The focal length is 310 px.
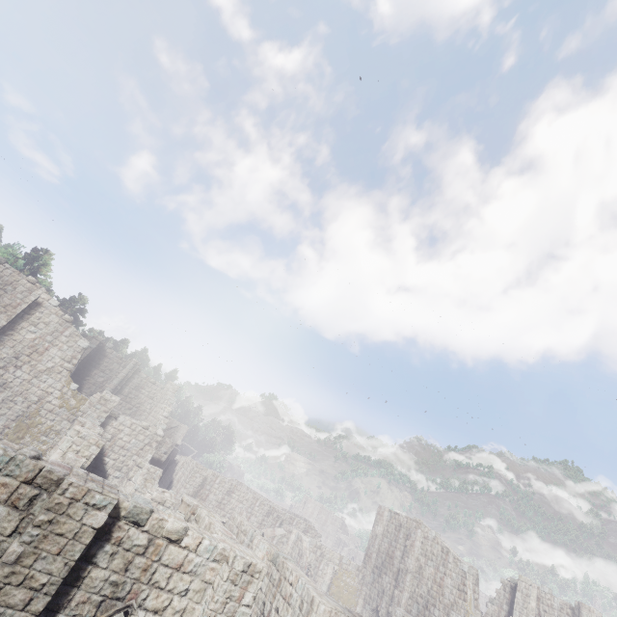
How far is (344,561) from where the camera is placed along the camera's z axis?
30531mm

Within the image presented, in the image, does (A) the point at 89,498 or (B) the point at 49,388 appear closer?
(A) the point at 89,498

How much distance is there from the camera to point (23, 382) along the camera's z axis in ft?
72.4

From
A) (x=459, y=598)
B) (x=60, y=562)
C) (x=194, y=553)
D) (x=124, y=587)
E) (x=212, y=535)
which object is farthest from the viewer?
(x=459, y=598)

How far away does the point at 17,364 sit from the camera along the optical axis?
869 inches

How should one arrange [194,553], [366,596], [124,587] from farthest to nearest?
[366,596] > [194,553] > [124,587]

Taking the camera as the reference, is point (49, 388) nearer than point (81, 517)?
No

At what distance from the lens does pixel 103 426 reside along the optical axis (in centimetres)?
2411

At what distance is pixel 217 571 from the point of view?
8.91m

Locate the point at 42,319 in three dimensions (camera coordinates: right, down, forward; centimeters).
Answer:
(-2010, 84, 2334)

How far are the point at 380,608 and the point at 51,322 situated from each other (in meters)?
37.8

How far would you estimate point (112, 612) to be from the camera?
24.5 feet

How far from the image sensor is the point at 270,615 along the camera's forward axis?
1190 cm

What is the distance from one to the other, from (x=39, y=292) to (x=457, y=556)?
132 feet

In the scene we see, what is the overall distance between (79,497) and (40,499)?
828mm

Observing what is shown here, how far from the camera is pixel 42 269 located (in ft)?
184

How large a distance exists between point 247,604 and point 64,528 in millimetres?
5455

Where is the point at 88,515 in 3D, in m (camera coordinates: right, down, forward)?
(-5.25, 4.93, 7.35)

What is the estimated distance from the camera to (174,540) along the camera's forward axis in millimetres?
8469

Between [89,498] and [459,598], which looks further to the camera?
[459,598]

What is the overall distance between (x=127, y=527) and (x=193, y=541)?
1.84 meters

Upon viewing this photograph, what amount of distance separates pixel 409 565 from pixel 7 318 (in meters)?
39.0

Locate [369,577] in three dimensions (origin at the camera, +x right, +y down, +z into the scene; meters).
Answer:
(6.19, 27.27, 31.22)
